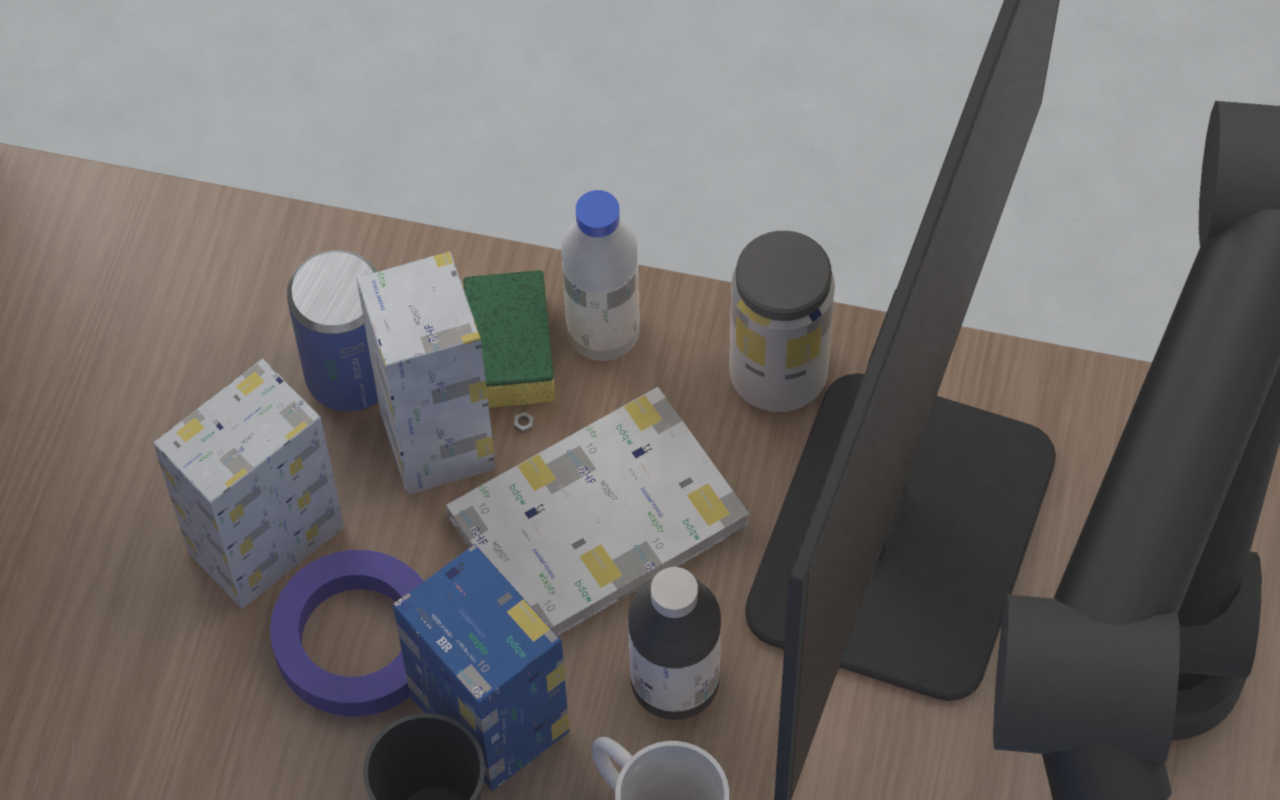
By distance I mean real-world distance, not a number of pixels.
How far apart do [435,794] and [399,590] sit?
0.14m

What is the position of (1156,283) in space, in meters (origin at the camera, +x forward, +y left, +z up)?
(3.171, -0.513, 0.116)

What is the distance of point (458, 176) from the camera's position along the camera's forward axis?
3240 millimetres

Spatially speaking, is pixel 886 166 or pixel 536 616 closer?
pixel 536 616

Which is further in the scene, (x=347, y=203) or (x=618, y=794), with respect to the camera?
(x=347, y=203)

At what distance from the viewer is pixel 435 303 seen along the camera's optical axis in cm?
210.1

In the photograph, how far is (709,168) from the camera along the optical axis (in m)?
3.24

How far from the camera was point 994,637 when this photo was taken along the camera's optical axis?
2.18 metres

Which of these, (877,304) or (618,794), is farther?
(877,304)

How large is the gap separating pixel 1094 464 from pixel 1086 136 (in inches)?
41.70

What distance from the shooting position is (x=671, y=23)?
130.93 inches

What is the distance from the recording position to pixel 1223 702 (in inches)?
83.76

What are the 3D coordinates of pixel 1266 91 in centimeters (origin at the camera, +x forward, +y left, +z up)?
(327.6, -64.3, 31.6)

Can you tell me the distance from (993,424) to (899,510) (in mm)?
101

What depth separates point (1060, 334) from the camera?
314.5cm

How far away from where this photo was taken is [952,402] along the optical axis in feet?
7.43

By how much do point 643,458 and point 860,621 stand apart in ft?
0.63
